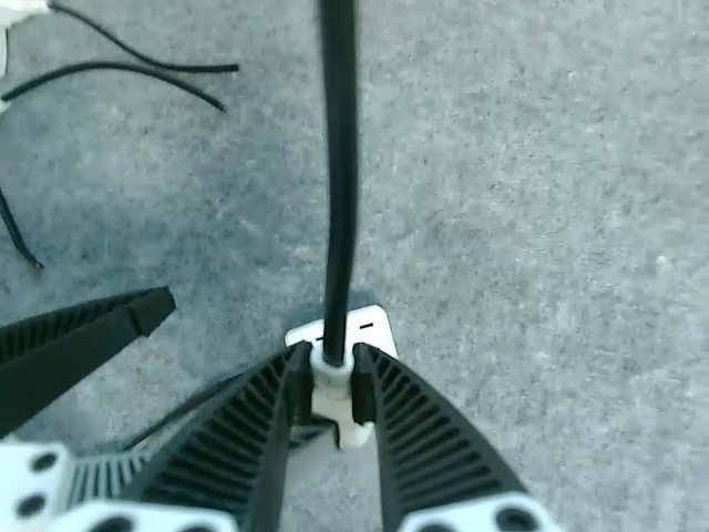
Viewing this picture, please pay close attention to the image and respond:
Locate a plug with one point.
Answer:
(335, 386)

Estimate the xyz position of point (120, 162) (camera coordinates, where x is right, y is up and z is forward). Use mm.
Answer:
(-142, 60, 289)

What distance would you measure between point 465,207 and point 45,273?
0.235 meters

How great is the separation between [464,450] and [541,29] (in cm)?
25.0

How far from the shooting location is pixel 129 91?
297 mm

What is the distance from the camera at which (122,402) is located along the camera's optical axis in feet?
0.856

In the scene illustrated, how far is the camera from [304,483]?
9.39 inches

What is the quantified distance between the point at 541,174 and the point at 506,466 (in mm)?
195

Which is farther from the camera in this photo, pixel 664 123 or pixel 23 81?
pixel 23 81

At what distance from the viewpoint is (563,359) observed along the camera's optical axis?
0.767 feet

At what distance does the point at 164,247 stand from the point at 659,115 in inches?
10.52

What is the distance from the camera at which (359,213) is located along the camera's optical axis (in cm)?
25.9

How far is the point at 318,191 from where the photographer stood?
266mm

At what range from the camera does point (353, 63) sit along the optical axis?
85mm

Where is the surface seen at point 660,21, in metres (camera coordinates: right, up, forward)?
(0.154, 0.128, 0.262)

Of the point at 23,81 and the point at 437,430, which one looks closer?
the point at 437,430

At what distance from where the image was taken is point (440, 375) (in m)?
0.239

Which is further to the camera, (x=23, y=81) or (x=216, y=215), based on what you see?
(x=23, y=81)
